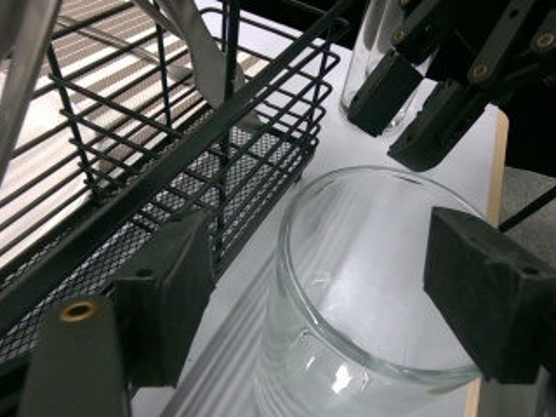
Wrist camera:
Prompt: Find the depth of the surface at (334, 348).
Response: 7.8cm

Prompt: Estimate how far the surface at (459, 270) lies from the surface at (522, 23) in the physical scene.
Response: 10.9cm

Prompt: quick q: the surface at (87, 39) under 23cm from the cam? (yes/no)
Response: no

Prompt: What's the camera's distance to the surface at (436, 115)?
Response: 15.2cm

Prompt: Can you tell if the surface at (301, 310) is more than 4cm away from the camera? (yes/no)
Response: yes

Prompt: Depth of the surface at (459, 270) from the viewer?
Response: 8.0cm

